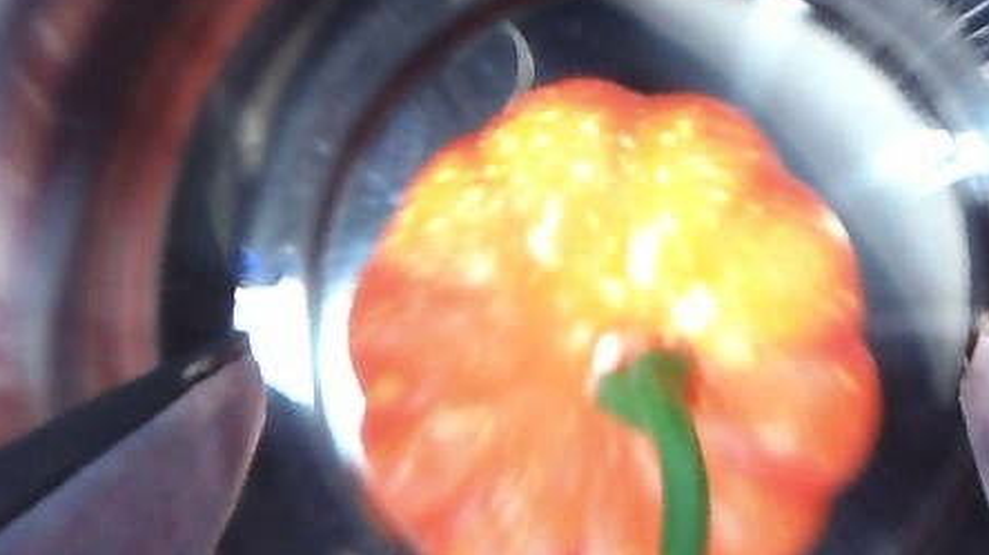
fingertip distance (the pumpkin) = 1.1 centimeters
